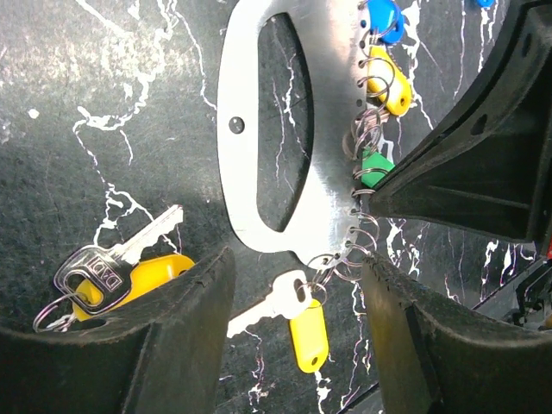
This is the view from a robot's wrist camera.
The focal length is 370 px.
Prompt: Within 30 mm, is the end effector aimed at the green key near (377,161)? Return JSON.
Response: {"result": false}

Prompt: Compared with the jaws, is the blue key near (386,17) on the left or the right? Return JSON.
Response: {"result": "right"}

Prompt: Along the direction of approach, how far does the green key near (377,161) lie ahead of the tips in mm? Return JSON.
Response: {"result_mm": 83}

